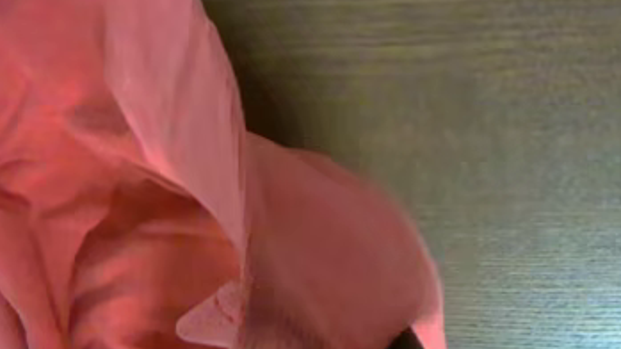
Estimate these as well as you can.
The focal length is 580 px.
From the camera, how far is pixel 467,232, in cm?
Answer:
26.7
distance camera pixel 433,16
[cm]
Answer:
26.0
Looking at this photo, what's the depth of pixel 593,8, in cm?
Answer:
24.8
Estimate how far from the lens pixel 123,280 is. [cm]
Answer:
27.9
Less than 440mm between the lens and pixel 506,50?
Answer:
yep
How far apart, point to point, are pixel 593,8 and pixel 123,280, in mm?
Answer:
248
